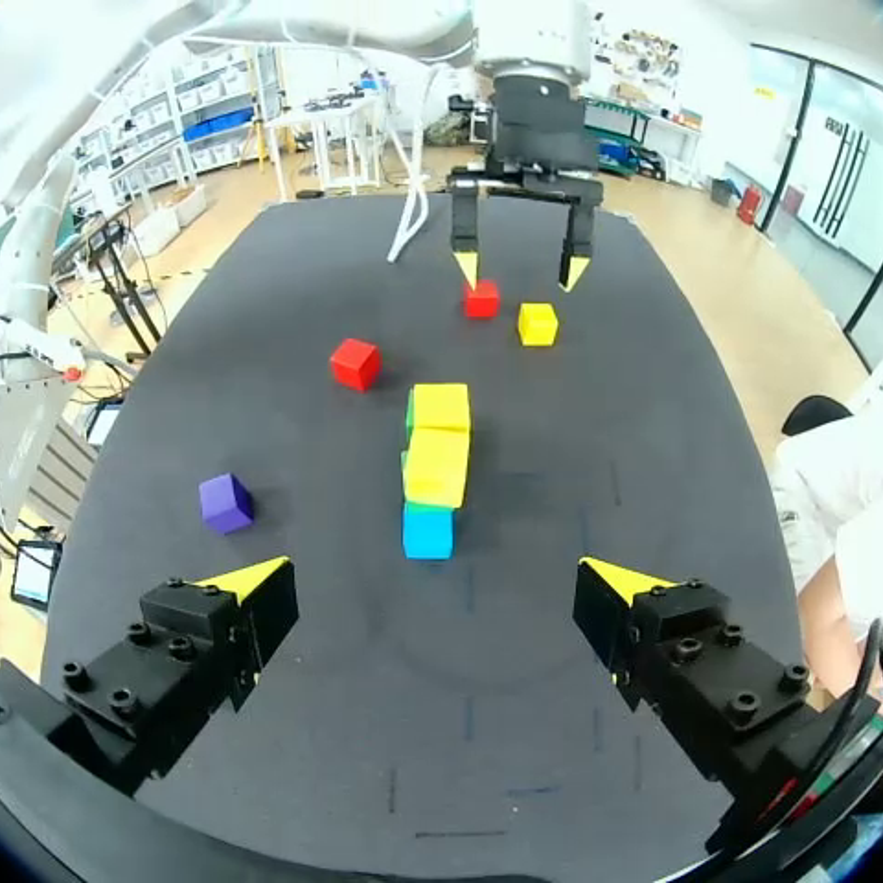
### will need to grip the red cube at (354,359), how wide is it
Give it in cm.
Around 4.0cm

